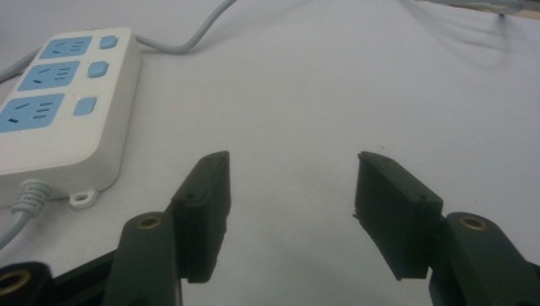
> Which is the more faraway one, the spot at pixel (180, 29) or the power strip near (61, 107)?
the spot at pixel (180, 29)
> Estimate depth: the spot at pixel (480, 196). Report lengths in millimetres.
about 166 mm
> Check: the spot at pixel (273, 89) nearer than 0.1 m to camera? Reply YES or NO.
NO
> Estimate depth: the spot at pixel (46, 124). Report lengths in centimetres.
about 16.5 cm
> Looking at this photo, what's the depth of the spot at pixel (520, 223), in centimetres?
about 15.5 cm
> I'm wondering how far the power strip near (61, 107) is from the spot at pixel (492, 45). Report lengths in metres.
about 0.387 m
